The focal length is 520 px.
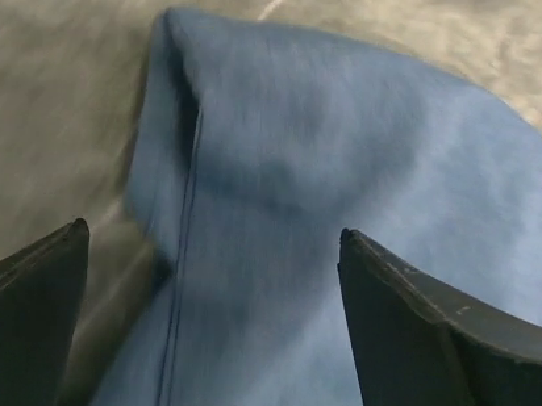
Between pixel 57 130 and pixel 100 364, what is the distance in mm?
89

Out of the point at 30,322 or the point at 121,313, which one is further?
the point at 121,313

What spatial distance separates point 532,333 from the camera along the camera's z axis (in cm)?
8.2

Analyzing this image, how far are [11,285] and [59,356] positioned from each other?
0.118 feet

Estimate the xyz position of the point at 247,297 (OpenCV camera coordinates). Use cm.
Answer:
(-0.9, 3.4, 19.0)

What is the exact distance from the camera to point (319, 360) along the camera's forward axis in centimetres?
21.3

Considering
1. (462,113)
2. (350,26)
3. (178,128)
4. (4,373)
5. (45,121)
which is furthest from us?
(462,113)

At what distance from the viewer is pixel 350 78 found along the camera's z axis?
18.6 centimetres

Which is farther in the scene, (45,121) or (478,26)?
(478,26)

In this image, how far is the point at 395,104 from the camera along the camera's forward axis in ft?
0.649

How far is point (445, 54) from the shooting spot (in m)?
0.225

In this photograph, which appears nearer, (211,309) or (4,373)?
(4,373)

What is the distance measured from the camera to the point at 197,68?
0.159m

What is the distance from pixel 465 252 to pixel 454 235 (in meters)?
0.012

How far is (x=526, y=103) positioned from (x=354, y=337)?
0.638 ft

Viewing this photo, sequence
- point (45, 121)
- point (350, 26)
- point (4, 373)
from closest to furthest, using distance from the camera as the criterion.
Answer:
point (4, 373) → point (45, 121) → point (350, 26)

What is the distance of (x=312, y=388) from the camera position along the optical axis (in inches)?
8.53

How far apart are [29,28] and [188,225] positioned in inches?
3.15

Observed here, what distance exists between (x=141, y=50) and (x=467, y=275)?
6.92 inches

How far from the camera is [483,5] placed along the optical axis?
0.227 m

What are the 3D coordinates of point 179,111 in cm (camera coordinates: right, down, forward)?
(-3.0, -3.0, 16.4)

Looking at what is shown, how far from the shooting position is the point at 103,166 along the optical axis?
15.9cm

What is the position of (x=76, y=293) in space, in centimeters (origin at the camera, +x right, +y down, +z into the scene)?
(-5.3, 2.5, 13.8)
